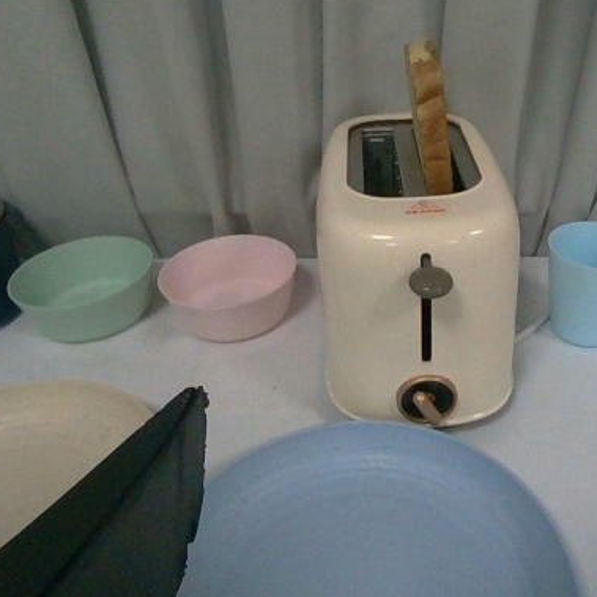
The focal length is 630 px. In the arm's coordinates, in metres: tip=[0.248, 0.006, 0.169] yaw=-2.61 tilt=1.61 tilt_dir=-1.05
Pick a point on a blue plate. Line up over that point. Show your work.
Blue plate: pixel (372, 534)
Where the gripper would land: below the picture
Gap right in the picture ≈ -0.023 m
Gap up in the picture ≈ 0.163 m
Picture right, in the arm's axes = (cos(yaw), sin(yaw)) = (cos(-2.61), sin(-2.61)) = (-0.862, -0.507)
Picture up, in the arm's axes = (-sin(yaw), cos(yaw)) = (0.507, -0.862)
Move = gap right × picture right + gap up × picture up = -0.023 × (-0.862, -0.507) + 0.163 × (0.507, -0.862) = (0.102, -0.129) m
New position = tip + move = (0.248, 0.006) + (0.102, -0.129) = (0.350, -0.123) m
Length of the move = √(0.102² + (-0.129)²) = 0.164 m
Lined up before the move (within 0.02 m)? 0.164 ≥ 0.02, so no
